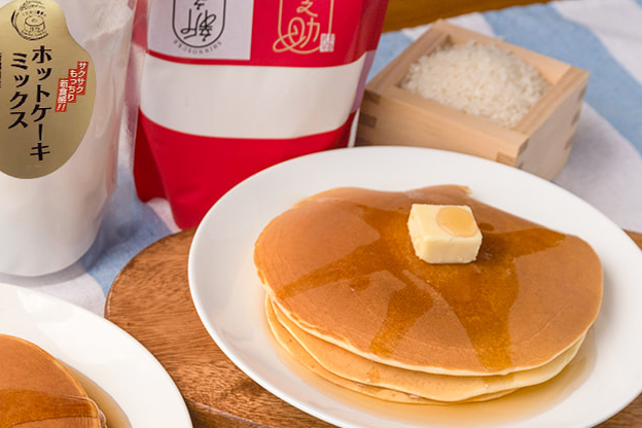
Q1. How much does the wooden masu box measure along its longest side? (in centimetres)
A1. 10.7cm, roughly.

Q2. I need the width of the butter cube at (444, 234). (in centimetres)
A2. The butter cube at (444, 234): about 2.6cm.

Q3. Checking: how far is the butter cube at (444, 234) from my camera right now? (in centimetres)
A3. 56.8cm, roughly.

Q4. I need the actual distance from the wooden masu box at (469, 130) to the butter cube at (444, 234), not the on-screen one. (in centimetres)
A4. My estimate is 11.9cm.

